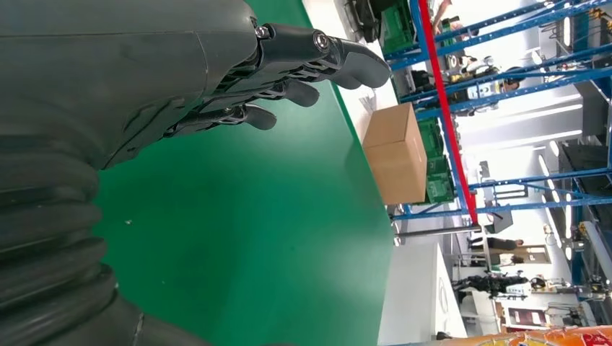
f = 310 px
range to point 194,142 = 33.2 cm
